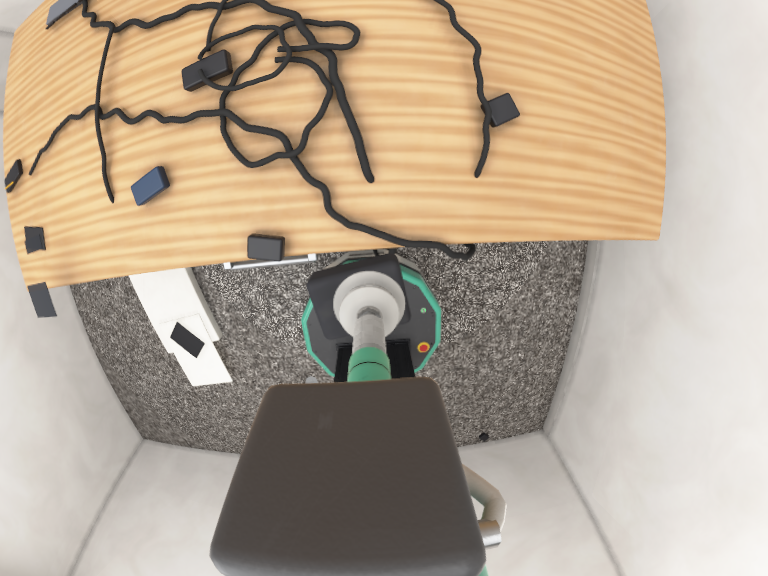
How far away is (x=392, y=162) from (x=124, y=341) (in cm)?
196.0

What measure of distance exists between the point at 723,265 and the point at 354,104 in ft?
3.888

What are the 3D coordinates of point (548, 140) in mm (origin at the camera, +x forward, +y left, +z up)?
(499, -325, 292)

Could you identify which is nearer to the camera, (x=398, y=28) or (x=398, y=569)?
(x=398, y=569)

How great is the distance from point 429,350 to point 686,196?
1.197 metres

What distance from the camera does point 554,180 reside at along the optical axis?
0.530 meters

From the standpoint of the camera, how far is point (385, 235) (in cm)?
53.9

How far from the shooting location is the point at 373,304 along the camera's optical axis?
173mm

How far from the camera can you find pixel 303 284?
1.350 meters

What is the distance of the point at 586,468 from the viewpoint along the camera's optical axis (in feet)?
4.222

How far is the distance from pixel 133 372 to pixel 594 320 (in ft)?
9.194

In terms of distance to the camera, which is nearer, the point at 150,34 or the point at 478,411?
the point at 150,34

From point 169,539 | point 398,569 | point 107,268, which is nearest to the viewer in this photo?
point 398,569

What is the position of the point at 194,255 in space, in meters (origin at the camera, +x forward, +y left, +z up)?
(0.551, 0.392, 0.067)

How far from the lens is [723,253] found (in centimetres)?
54.9

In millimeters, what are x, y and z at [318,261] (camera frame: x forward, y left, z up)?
(1314, 285, 115)

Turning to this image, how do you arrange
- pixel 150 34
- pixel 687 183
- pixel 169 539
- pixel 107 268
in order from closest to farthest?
pixel 150 34 < pixel 107 268 < pixel 687 183 < pixel 169 539

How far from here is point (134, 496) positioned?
4.129 feet

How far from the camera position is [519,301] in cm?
143.8

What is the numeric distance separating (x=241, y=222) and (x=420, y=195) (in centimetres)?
34.0

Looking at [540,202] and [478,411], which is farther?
[478,411]

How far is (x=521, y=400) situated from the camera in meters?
1.703

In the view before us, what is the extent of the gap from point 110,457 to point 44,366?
0.846 metres
